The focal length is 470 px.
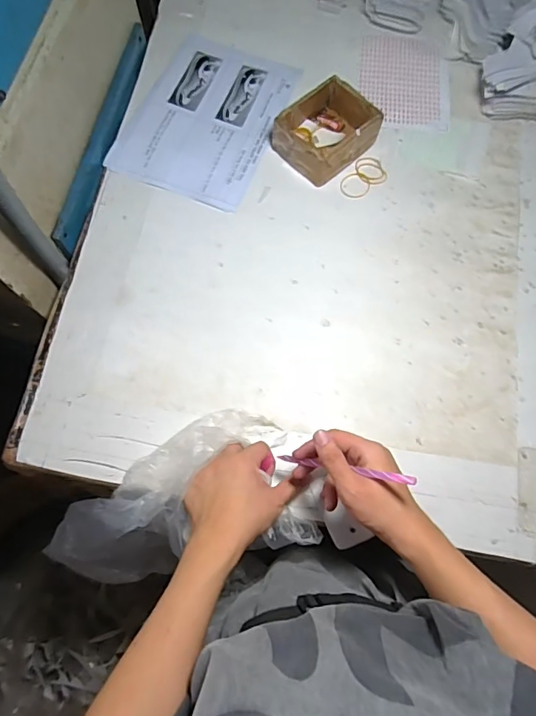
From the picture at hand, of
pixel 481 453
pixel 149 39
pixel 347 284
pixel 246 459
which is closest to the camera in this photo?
pixel 246 459

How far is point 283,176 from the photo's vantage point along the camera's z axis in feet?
2.29

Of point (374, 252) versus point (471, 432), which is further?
point (374, 252)

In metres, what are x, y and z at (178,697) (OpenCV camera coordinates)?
(-0.068, 0.255, 0.352)

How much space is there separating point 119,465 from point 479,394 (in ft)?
1.49

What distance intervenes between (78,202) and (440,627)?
2.161ft

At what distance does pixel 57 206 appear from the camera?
0.63 m

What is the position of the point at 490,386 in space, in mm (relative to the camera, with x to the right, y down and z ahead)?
(285, 37, 600)

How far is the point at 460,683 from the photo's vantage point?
12.75 inches

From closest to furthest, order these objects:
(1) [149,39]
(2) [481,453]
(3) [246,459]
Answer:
(3) [246,459], (2) [481,453], (1) [149,39]

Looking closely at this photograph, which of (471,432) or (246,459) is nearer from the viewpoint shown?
(246,459)

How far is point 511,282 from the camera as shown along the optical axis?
652 millimetres

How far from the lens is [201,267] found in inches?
25.68

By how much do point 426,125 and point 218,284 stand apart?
42.4cm

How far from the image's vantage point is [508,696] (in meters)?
0.30

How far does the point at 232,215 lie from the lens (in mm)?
680

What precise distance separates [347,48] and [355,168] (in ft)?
0.81

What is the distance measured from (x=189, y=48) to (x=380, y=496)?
767mm

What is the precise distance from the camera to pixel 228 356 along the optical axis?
61.1cm

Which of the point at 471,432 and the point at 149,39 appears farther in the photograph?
the point at 149,39

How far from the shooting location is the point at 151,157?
70.4 centimetres

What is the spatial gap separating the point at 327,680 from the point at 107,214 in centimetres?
61.3

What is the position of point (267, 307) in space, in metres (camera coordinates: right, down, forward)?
(-0.001, -0.068, 0.634)
